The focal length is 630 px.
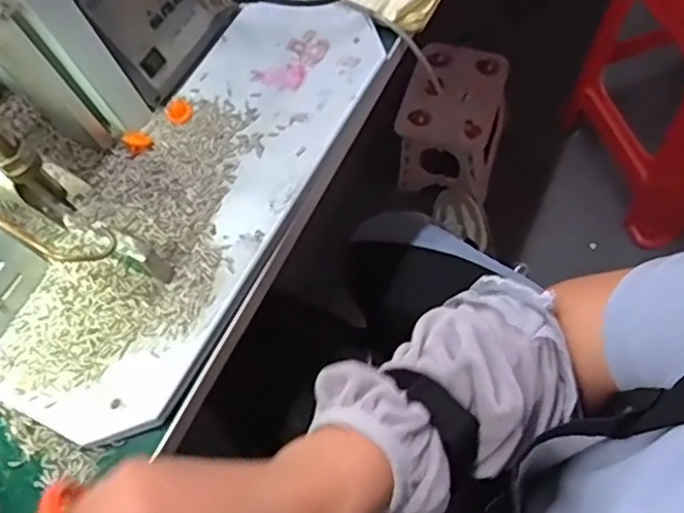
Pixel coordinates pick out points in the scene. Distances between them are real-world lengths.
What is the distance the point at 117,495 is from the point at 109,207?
30.2 cm

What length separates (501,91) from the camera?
1.200 m

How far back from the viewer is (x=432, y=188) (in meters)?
1.279

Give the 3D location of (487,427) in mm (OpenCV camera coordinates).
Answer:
(72, 84, 305)

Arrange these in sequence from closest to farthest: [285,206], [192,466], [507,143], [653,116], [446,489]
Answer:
[192,466] → [446,489] → [285,206] → [653,116] → [507,143]

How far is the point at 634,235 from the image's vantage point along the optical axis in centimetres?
115.5

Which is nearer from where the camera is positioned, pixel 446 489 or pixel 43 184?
pixel 446 489

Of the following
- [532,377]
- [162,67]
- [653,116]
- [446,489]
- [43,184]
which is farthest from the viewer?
[653,116]

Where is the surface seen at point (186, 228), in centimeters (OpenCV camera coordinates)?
(-11.1, -2.0, 47.8)

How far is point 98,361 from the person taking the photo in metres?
0.447

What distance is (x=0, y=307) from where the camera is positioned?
458mm

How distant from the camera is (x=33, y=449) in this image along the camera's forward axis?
1.442 feet

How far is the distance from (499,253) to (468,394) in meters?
0.977

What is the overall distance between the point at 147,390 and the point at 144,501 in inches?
8.57

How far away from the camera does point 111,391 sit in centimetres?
43.7

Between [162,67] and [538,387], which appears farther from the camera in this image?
[162,67]

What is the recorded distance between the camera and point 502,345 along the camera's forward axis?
1.076ft

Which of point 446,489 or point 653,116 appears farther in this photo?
point 653,116

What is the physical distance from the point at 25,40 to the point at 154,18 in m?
0.115

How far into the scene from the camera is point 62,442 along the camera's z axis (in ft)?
1.430

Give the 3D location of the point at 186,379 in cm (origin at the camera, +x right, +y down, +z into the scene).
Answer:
(-10.1, 8.1, 43.5)

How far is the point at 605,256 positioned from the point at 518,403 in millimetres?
998
